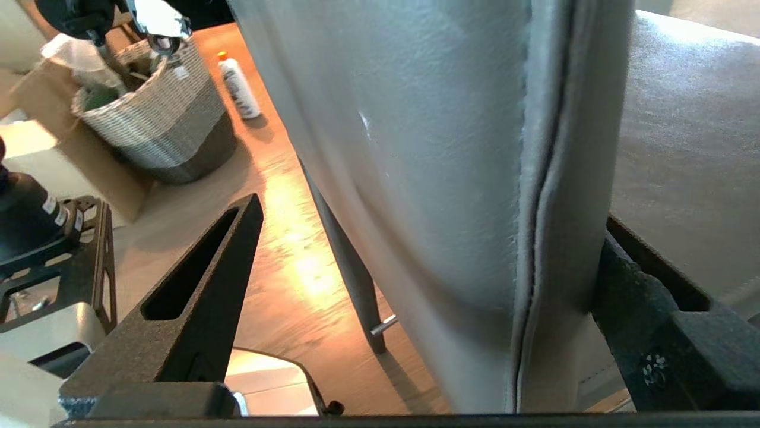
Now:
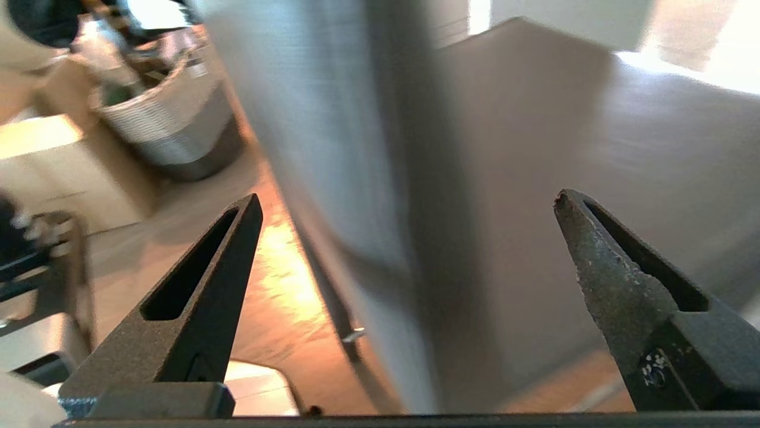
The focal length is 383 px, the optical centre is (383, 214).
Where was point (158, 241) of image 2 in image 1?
[139, 247]
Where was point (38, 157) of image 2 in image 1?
[14, 162]
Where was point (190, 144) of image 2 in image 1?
[175, 147]
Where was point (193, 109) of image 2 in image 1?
[178, 111]
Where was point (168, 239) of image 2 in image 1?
[151, 244]
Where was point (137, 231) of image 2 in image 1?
[124, 234]
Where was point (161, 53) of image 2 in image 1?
[142, 55]
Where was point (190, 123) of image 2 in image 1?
[174, 126]
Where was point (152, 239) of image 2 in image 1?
[133, 245]
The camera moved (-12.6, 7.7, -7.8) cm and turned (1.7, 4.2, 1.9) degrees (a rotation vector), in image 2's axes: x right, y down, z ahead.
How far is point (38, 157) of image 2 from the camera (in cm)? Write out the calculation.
In image 1: (14, 162)
Lens distortion: small
With the camera's turn undone = (14, 162) rotated by (-1.7, -4.2, -1.9) degrees = (-44, 184)
Disparity in x = -44 - 38 = -82 px
Pixels from centre = -44 - 383 = -427 px
Depth = (focal length × move right - pixels from centre × move ahead) / disparity = (383 × (-12.6) - (-427) × (-7.8)) / (-82) = (-4825.8 - 3330.6) / (-82) = -8156.4 / (-82) = 99.5 cm
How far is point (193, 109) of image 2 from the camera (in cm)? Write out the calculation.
In image 1: (178, 111)
Lens distortion: small
With the camera's turn undone = (178, 111) rotated by (-1.7, -4.2, -1.9) degrees = (139, 126)
Disparity in x = 139 - 193 = -54 px
Pixels from centre = 139 - 383 = -244 px
Depth = (focal length × move right - pixels from centre × move ahead) / disparity = (383 × (-12.6) - (-244) × (-7.8)) / (-54) = (-4825.8 - 1903.2) / (-54) = -6729 / (-54) = 124.6 cm
